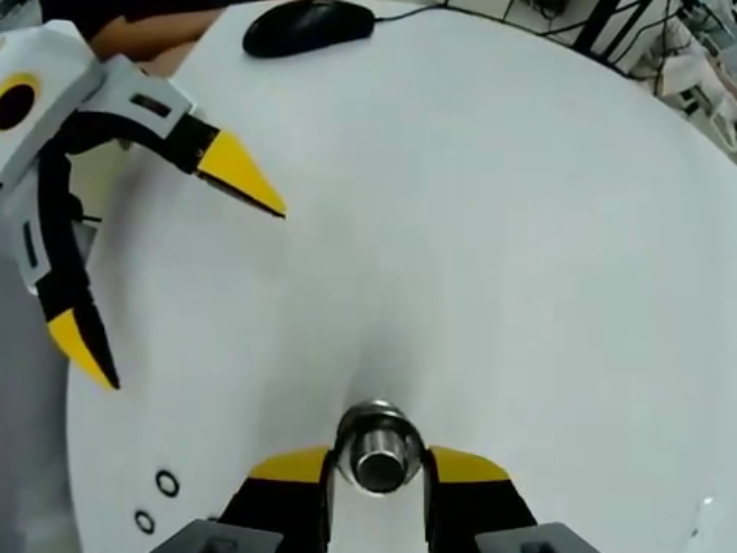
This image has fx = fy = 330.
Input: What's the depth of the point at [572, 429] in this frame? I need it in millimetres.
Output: 161mm
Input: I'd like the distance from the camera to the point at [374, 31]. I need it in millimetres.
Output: 234mm
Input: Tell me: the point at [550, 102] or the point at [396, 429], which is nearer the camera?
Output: the point at [396, 429]
